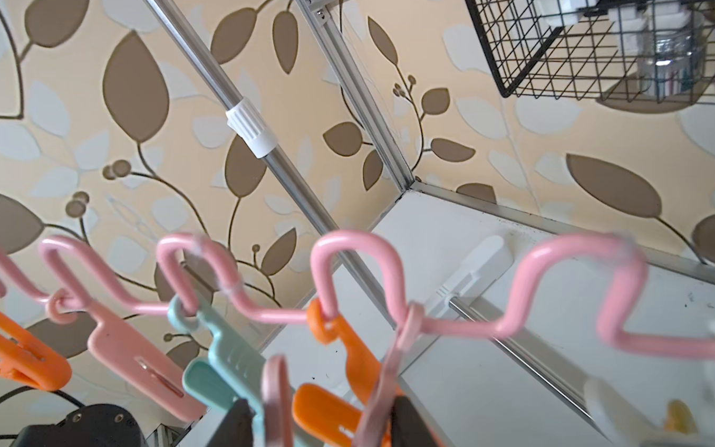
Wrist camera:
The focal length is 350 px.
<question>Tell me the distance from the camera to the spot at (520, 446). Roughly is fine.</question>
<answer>roughly 41 centimetres</answer>
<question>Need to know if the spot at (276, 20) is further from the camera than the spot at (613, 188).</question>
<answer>yep</answer>
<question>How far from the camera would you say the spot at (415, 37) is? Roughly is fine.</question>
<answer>roughly 53 centimetres</answer>
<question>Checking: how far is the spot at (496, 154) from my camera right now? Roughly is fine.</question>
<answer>roughly 58 centimetres</answer>
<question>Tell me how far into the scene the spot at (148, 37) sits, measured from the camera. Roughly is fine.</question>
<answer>roughly 52 centimetres</answer>
